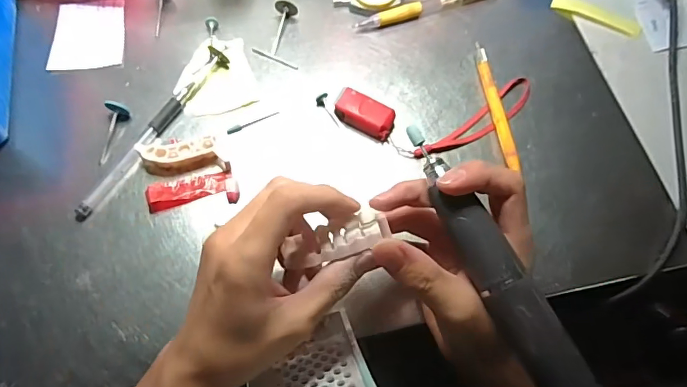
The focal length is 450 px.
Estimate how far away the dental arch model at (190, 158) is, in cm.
33.2
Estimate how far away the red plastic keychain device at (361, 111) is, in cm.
34.3
